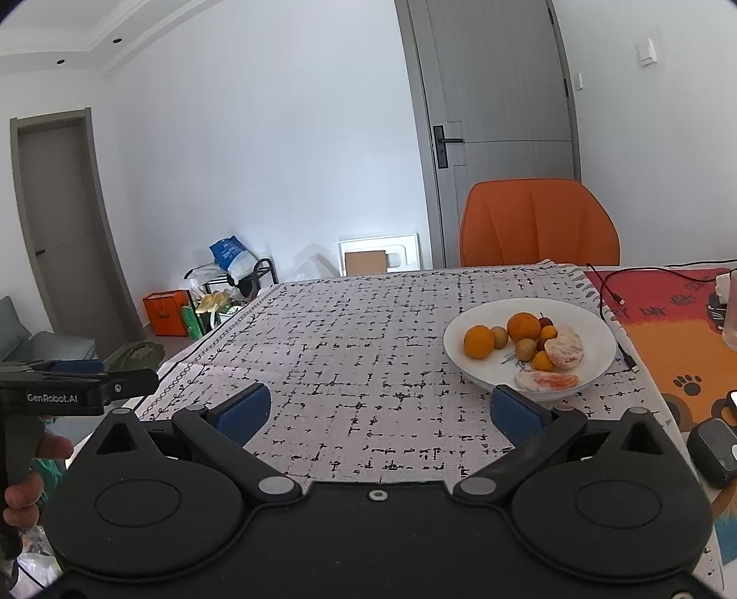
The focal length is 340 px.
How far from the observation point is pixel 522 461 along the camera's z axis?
2.47 inches

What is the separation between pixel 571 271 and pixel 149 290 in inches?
116.99

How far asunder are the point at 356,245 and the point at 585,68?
1605 millimetres

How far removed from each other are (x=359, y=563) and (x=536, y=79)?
2.015m

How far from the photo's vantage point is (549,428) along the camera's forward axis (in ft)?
0.245

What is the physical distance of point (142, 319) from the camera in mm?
2426

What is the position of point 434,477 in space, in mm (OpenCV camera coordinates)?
(46, 143, 256)

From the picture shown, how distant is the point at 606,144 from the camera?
1167 mm

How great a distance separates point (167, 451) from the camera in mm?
75

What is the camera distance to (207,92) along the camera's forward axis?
1718mm

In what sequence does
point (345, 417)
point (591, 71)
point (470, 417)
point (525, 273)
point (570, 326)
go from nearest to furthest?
1. point (470, 417)
2. point (345, 417)
3. point (570, 326)
4. point (525, 273)
5. point (591, 71)

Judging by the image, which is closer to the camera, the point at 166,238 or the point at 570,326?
the point at 570,326

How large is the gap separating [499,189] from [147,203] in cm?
247.9

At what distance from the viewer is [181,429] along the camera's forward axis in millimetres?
72

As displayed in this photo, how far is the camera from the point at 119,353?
222.1 cm

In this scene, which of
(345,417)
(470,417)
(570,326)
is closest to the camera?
(470,417)

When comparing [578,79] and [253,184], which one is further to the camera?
[253,184]

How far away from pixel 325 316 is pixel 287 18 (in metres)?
1.978

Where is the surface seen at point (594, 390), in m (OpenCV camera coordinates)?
(0.229, 0.093, 0.305)

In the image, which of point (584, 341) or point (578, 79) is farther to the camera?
point (578, 79)

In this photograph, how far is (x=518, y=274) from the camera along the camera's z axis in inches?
24.50

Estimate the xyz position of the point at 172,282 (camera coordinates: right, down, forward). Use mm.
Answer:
(-1637, -167, 2370)

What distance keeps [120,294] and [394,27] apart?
2746mm
